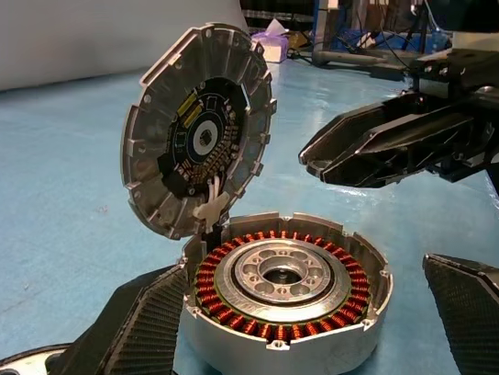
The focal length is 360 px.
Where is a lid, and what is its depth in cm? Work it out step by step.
Pixel: (195, 137)
Edge pixels: (169, 237), (225, 25)
Size in the image = √((225 - 169)² + (237 - 25)²) = 219 px
Real size ≈ 8.8 cm
Depth = focal length · real size / size in the image = 360 · 8.8 / 219 = 14.5 cm
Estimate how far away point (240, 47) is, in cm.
14.7
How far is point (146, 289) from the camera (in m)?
0.080
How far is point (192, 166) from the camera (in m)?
0.158
